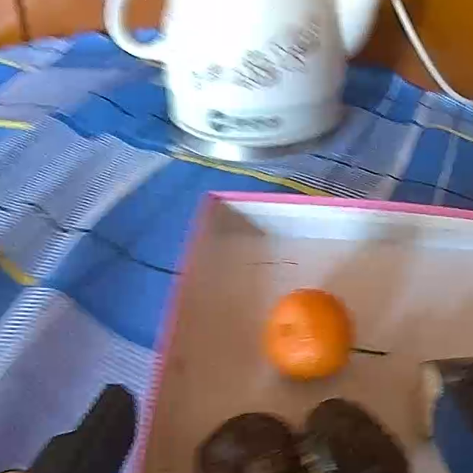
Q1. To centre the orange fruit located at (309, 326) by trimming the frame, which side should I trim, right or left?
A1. left

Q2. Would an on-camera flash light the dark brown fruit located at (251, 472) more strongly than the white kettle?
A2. yes

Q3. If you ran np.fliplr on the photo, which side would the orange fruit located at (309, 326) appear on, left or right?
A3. left

